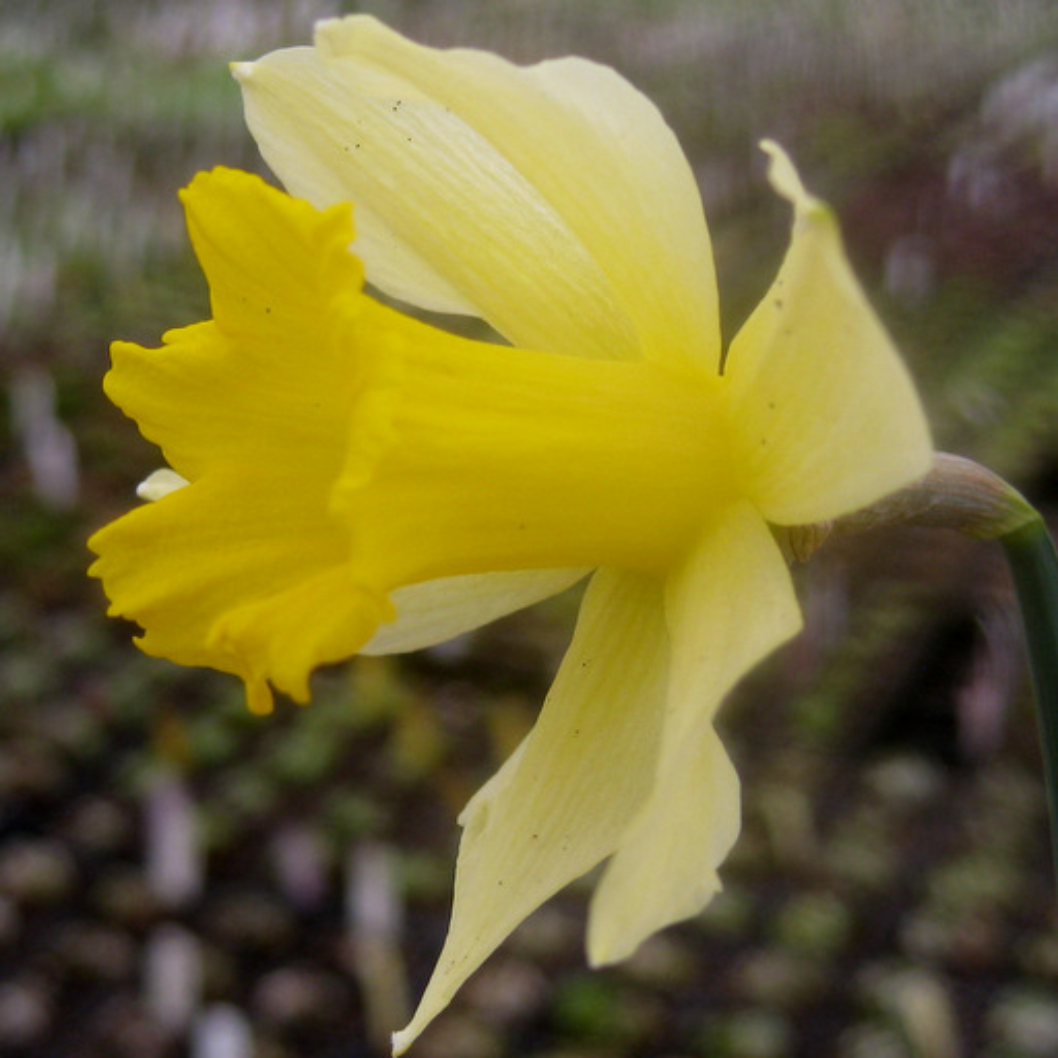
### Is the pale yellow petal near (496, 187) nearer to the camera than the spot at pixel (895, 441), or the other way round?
The spot at pixel (895, 441) is in front.

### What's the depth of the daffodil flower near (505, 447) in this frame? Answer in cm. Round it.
14 cm from the camera.

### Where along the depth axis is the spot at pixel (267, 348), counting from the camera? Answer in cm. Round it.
Estimated at 15 cm.

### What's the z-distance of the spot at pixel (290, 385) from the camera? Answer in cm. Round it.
Maybe 15 cm.

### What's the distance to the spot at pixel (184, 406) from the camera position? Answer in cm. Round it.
Somewhere near 15 cm.

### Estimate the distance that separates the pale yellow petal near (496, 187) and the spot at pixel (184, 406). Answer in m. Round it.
About 0.03 m.

